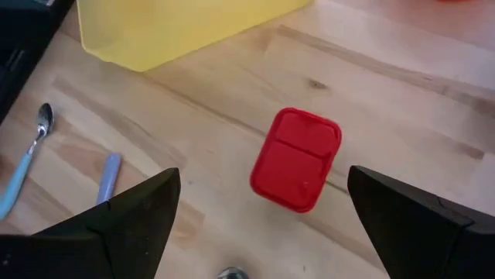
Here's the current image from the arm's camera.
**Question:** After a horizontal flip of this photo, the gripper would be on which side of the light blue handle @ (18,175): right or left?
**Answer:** Left.

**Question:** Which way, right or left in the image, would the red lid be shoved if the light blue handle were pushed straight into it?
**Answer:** Right.

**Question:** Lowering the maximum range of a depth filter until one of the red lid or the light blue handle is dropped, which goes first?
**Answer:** The light blue handle.

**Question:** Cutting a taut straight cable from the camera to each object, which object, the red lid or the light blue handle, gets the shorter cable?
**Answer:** The red lid.

